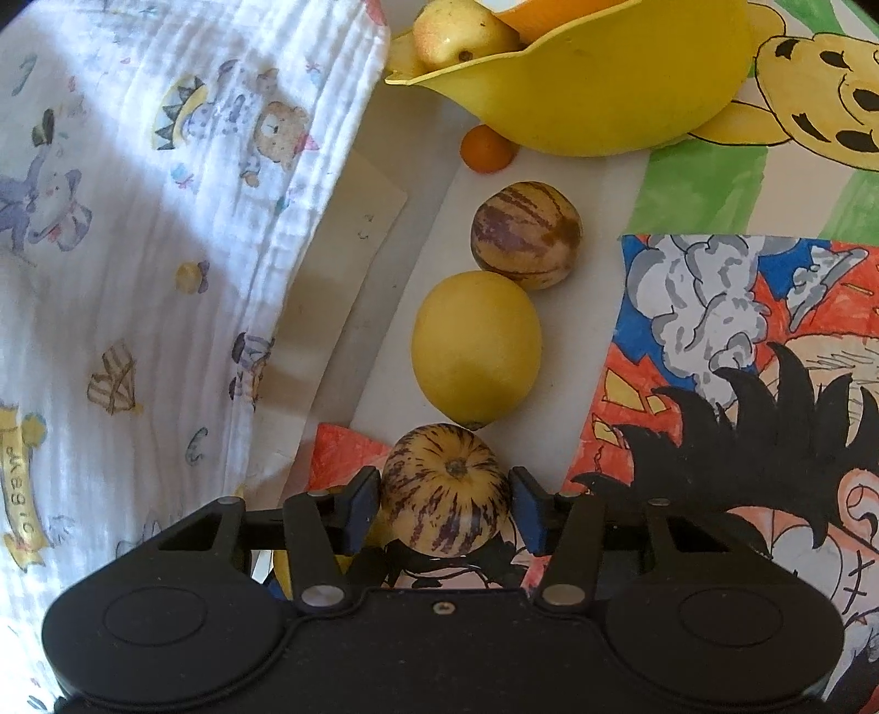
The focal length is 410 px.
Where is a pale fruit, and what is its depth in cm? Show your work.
Pixel: (477, 325)
Endpoints: (440, 282), (511, 410)
Size in pixels = sqrt((511 - 440)^2 + (410 - 282)^2) = 146 px
Physical size ≈ 5.8 cm
Depth = focal length * physical size / size in pixels = 410 * 5.8 / 146 = 16.3 cm
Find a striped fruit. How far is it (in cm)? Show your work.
Pixel: (444, 481)
Endpoints: (388, 522), (495, 459)
Size in pixels = sqrt((495 - 388)^2 + (522 - 459)^2) = 124 px
Physical size ≈ 4.2 cm
Depth = focal length * physical size / size in pixels = 410 * 4.2 / 124 = 13.9 cm
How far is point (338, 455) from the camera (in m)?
0.24
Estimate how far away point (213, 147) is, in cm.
14.0
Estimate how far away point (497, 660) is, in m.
0.04
